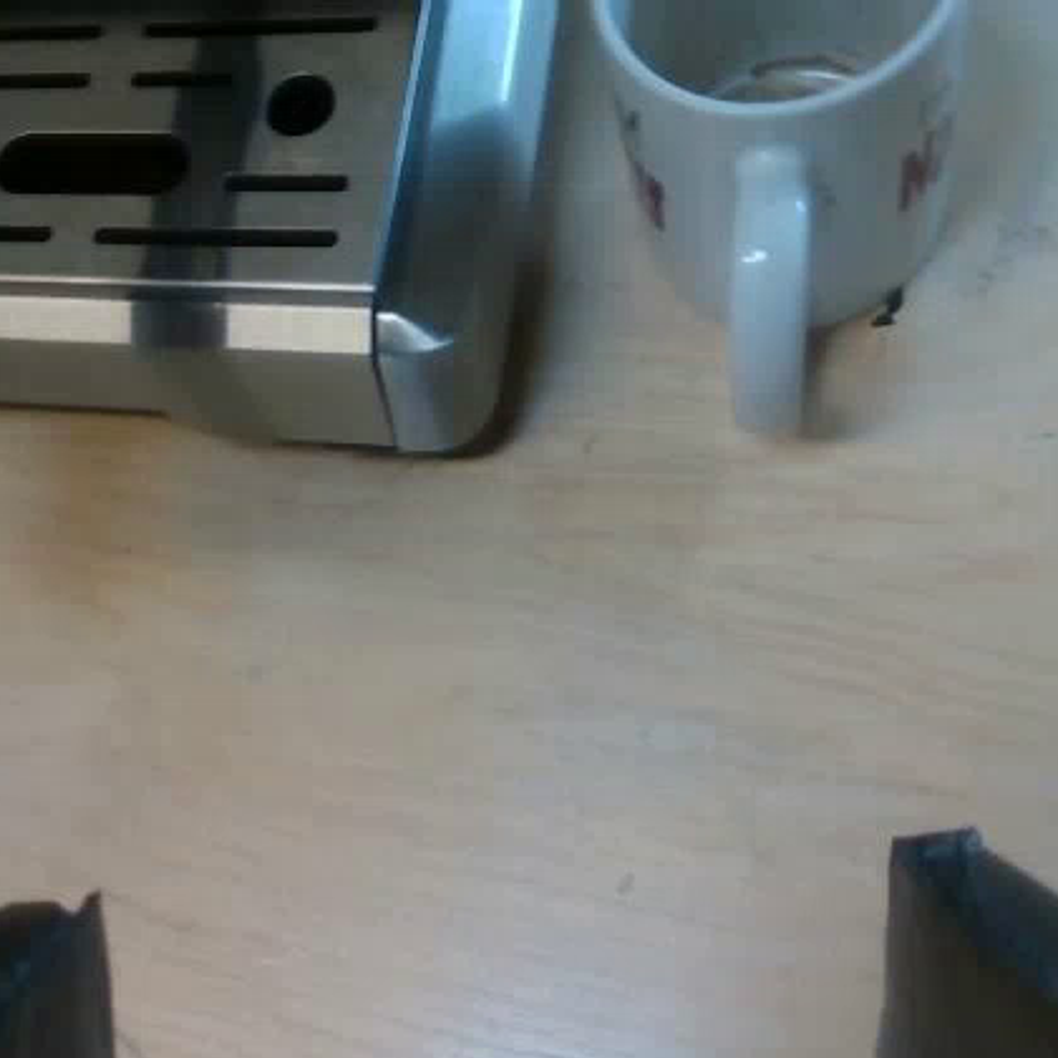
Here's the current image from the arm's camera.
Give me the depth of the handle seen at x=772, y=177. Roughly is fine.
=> The handle seen at x=772, y=177 sits about 33 cm away.
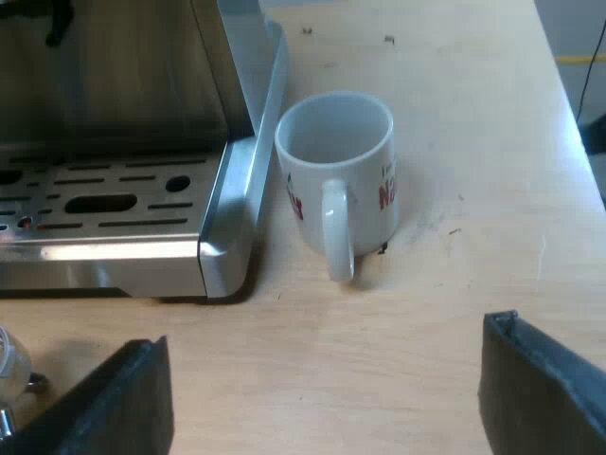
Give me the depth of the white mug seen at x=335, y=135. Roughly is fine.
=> The white mug seen at x=335, y=135 sits about 44 cm away.
